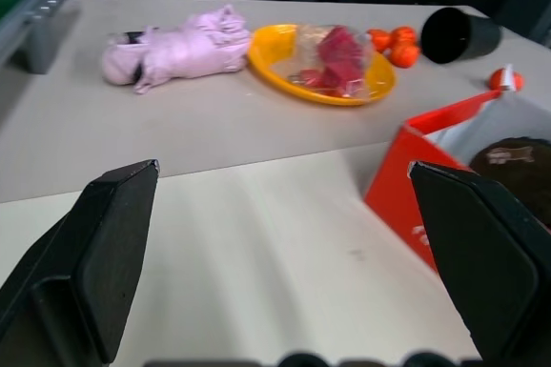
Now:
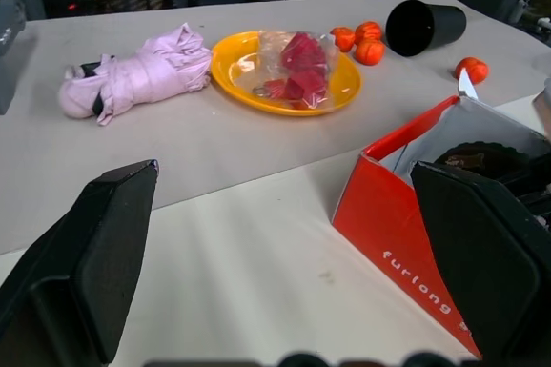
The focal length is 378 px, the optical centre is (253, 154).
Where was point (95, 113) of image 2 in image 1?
[134, 81]
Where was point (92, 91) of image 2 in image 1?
[135, 57]
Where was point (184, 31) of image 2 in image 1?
[227, 12]
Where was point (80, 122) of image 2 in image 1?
[118, 88]
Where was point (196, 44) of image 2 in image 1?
[238, 25]
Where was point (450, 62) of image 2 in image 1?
[483, 73]
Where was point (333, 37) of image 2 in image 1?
[369, 36]
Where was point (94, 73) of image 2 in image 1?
[138, 41]
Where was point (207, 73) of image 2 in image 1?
[244, 56]
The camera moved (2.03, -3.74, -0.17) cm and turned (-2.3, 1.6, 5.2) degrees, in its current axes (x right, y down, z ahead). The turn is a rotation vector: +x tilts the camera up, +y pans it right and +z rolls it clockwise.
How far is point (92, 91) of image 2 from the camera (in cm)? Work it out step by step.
In image 1: (135, 57)
Lens distortion: small
Without the rotation = (135, 57) rotated by (2.3, -1.6, -5.2) degrees = (113, 52)
Parallax in y = 52 − 91 = -39 px
Pixels from centre = 52 − 154 = -102 px
Depth = (focal length × move down − pixels from centre × move ahead) / parallax = (378 × (-3.74) − (-102) × (-0.17)) / (-39) = (-1413.72 − 17.34) / (-39) = -1431.06 / (-39) = 36.7 cm
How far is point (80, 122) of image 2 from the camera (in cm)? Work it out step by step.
In image 1: (118, 88)
Lens distortion: small
Without the rotation = (118, 88) rotated by (2.3, -1.6, -5.2) degrees = (99, 85)
Parallax in y = 85 − 122 = -37 px
Pixels from centre = 85 − 154 = -69 px
Depth = (focal length × move down − pixels from centre × move ahead) / parallax = (378 × (-3.74) − (-69) × (-0.17)) / (-37) = (-1413.72 − 11.73) / (-37) = -1425.45 / (-37) = 38.5 cm
